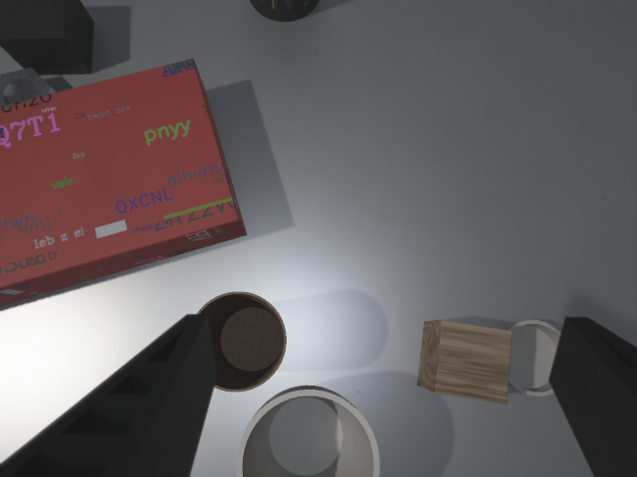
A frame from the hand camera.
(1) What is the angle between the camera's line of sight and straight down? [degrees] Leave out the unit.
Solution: 12
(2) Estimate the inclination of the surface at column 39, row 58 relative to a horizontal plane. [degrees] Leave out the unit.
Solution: 90
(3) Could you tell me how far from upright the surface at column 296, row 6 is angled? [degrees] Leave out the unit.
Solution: 1
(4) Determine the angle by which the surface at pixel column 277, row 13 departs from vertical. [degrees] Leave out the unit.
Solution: 0
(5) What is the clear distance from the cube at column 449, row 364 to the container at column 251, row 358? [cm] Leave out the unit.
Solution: 9.7
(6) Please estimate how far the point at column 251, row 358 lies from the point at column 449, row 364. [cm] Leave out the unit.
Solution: 13.4
